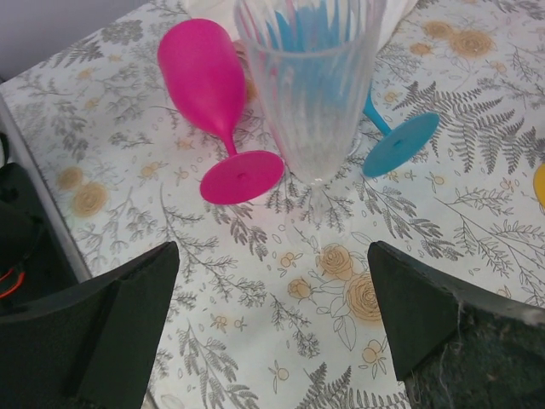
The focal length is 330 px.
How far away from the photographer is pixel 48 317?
2.77 inches

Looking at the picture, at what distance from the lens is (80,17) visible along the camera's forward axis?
1.582 feet

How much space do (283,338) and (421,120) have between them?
0.663 feet

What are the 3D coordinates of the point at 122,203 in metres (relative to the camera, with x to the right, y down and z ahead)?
(-0.154, -0.005, 0.334)

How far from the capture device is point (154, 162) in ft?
1.15

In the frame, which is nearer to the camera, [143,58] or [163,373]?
[163,373]

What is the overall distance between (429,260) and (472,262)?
3.3cm

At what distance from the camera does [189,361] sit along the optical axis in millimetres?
261

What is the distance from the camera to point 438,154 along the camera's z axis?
315mm

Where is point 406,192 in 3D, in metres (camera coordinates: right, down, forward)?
(0.119, -0.014, 0.302)

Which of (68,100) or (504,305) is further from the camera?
(68,100)

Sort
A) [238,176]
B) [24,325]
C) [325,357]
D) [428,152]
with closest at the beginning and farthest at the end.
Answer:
[24,325]
[325,357]
[238,176]
[428,152]

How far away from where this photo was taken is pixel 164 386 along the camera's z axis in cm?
25.6

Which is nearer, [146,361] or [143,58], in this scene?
[146,361]

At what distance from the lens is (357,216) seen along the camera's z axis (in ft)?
0.98

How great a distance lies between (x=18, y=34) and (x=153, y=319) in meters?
0.54

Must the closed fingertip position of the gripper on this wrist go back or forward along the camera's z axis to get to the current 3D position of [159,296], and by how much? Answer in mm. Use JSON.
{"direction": "back", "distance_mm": 22}

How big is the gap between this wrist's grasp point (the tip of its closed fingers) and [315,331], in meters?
0.14

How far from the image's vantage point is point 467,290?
9.2 cm

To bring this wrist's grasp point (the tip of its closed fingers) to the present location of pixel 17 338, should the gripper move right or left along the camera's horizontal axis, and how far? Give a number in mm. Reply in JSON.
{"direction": "left", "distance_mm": 45}

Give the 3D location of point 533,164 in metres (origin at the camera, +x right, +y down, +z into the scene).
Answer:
(0.235, -0.040, 0.300)

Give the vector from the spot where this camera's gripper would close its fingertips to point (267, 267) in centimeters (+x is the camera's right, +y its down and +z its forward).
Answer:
(-0.6, 3.2, 13.8)

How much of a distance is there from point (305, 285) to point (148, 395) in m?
0.15

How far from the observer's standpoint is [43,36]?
46.8 cm

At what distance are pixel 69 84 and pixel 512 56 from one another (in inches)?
20.63

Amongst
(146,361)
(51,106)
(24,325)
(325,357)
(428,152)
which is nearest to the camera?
(24,325)

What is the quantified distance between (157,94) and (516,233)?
0.39 meters
